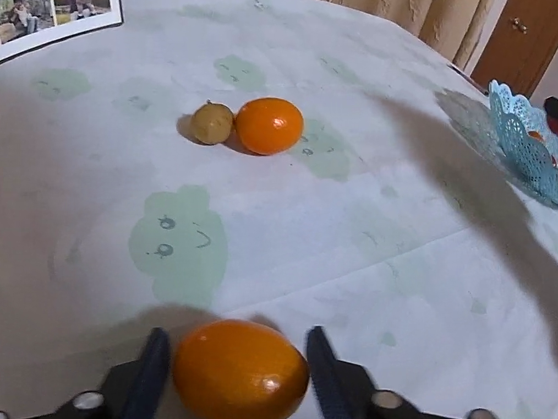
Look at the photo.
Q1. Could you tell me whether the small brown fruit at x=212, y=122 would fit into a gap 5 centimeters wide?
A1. Yes.

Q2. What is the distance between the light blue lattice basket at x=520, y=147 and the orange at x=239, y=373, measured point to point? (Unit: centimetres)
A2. 36.3

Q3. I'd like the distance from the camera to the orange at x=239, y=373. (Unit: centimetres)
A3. 9.5

